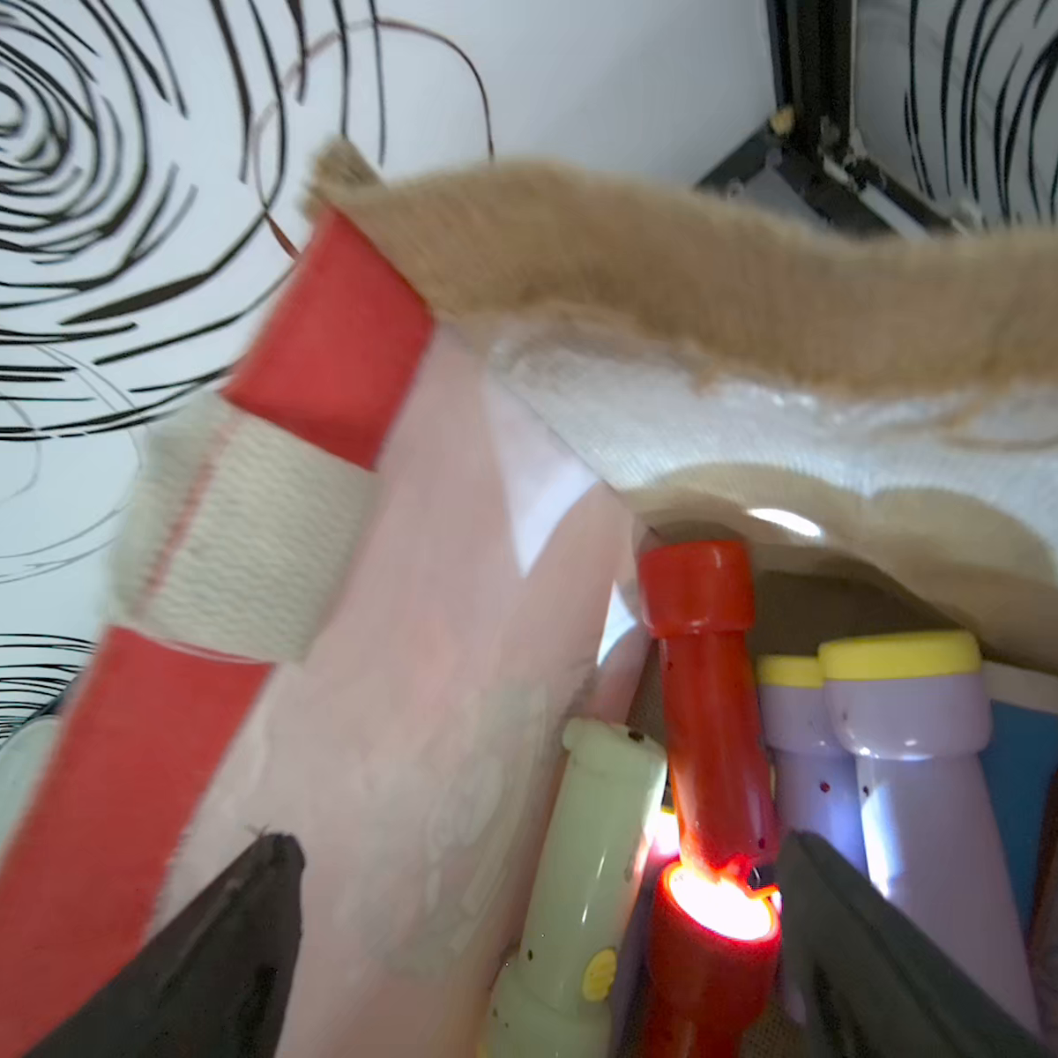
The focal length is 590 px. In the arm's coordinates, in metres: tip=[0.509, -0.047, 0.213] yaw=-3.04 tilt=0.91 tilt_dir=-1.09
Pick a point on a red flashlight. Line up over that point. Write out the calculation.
Red flashlight: at (696, 578)
Going straight down, the gripper lands at: (712, 810)
Error right in the image ≈ 0.004 m
Error up in the image ≈ 0.077 m
Image right, in the arm's axes = (cos(yaw), sin(yaw)) = (cos(-3.04), sin(-3.04)) = (-0.995, -0.101)
Image up, in the arm's axes = (-sin(yaw), cos(yaw)) = (0.101, -0.995)
Move = error right * image right + error up * image up = 0.004 * (-0.995, -0.101) + 0.077 * (0.101, -0.995) = (0.004, -0.077) m
Target = tip + move = (0.509, -0.047) + (0.004, -0.077) = (0.513, -0.124) m
Length of the move = sqrt(0.004^2 + (-0.077)^2) = 0.077 m
Lined up already (within 0.02 m)? 0.077 >= 0.02, so no
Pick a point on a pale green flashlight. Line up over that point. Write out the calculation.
Pale green flashlight: at (549, 1011)
Going straight down, the gripper lands at: (712, 810)
Error right in the image ≈ -0.057 m
Error up in the image ≈ -0.060 m
Image right, in the arm's axes = (cos(yaw), sin(yaw)) = (cos(-3.04), sin(-3.04)) = (-0.995, -0.101)
Image up, in the arm's axes = (-sin(yaw), cos(yaw)) = (0.101, -0.995)
Move = error right * image right + error up * image up = -0.057 * (-0.995, -0.101) + (-0.060) * (0.101, -0.995) = (0.051, 0.065) m
Target = tip + move = (0.509, -0.047) + (0.051, 0.065) = (0.560, 0.018) m
Length of the move = sqrt(0.051^2 + 0.065^2) = 0.083 m
Lined up already (within 0.02 m)? 0.083 >= 0.02, so no
